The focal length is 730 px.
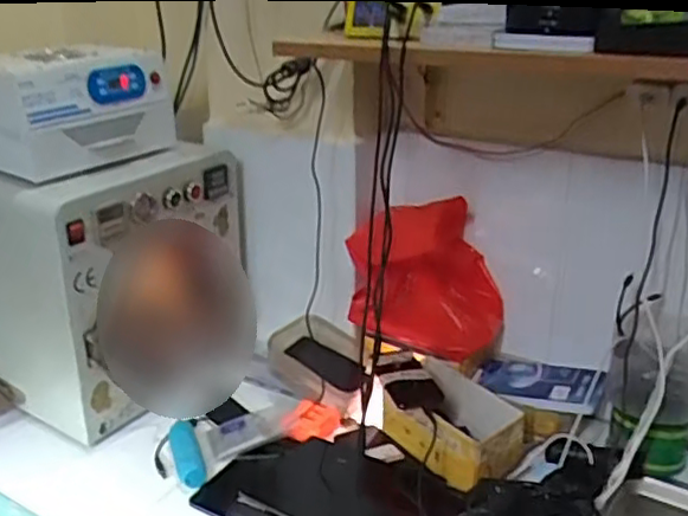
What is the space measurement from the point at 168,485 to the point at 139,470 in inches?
2.08

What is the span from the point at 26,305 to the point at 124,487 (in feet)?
0.864

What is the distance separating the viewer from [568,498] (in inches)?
31.83

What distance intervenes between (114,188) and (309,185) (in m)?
0.257

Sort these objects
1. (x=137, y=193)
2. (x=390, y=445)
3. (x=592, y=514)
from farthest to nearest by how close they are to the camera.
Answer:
1. (x=390, y=445)
2. (x=137, y=193)
3. (x=592, y=514)

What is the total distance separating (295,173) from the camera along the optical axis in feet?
3.179

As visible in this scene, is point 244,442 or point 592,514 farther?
point 244,442

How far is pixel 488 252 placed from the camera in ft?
4.121

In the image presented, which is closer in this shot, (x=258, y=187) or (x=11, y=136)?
(x=11, y=136)

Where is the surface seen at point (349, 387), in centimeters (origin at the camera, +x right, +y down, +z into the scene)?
(0.8, 18.1, 102.6)

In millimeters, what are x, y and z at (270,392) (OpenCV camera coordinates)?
(-110, 202, 1097)

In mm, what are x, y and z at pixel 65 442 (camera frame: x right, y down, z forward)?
(-377, 250, 975)

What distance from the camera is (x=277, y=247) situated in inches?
43.10

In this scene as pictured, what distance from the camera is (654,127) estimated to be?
0.787 meters

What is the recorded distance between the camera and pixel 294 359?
103.0cm

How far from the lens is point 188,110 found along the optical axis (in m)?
1.152

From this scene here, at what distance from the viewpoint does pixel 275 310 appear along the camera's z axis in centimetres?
117.8

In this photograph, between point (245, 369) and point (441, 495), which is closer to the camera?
point (441, 495)

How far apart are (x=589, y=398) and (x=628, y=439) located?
0.286 ft

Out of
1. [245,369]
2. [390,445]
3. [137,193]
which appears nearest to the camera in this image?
[137,193]

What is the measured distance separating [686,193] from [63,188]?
2.427 ft

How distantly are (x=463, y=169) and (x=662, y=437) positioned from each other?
409 mm

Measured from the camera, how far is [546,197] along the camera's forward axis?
1024mm
